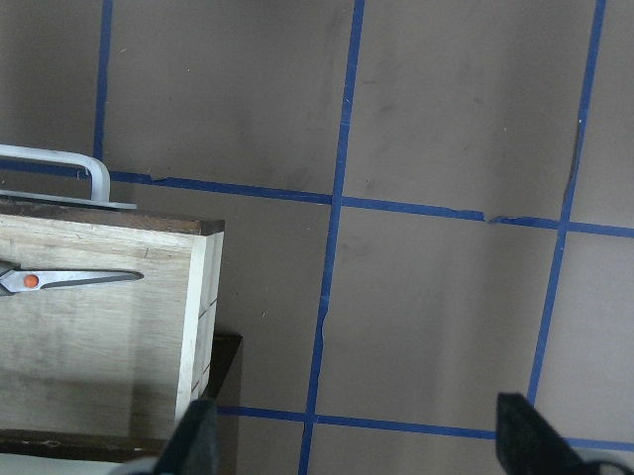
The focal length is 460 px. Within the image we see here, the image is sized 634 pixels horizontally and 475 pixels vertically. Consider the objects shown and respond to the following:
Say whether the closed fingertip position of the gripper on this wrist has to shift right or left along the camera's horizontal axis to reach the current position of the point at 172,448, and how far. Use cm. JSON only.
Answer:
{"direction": "left", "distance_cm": 4.9}

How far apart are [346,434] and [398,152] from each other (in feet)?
1.02

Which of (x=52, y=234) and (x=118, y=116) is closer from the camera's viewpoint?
(x=52, y=234)

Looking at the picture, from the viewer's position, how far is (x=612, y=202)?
1.564 ft

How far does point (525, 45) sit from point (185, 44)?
0.34m

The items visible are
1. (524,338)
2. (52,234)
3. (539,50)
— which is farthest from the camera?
(524,338)

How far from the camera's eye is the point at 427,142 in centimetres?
46.6

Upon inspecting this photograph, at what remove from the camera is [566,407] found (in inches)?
19.93

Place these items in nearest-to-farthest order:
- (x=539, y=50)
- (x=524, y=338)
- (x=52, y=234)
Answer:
(x=52, y=234) → (x=539, y=50) → (x=524, y=338)

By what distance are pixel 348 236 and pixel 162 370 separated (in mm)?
220

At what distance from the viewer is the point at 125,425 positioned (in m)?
0.36

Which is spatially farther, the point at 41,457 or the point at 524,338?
the point at 524,338

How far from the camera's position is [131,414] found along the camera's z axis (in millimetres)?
361

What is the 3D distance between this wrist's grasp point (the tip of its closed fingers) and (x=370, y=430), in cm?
38.1

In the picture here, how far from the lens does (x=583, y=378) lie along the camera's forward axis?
19.76 inches

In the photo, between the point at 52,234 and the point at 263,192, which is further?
the point at 263,192

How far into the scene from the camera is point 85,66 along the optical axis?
45.0cm

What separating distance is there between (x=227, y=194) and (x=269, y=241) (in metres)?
0.07

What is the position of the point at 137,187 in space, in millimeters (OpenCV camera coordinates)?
(-184, -53, 467)

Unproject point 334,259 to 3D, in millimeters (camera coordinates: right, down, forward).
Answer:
(17, 21, 480)

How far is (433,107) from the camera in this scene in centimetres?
46.1

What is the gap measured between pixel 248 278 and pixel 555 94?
0.36m

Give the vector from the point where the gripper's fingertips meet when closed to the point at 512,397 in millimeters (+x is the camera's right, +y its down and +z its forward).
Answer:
(47, -10, -21)

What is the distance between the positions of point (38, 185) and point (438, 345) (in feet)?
1.47

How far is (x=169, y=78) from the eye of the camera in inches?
17.84

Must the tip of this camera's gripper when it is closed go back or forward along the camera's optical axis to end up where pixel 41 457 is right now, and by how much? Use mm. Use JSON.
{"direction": "forward", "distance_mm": 120}

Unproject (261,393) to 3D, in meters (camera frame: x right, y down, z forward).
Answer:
(-0.062, 0.167, 0.498)
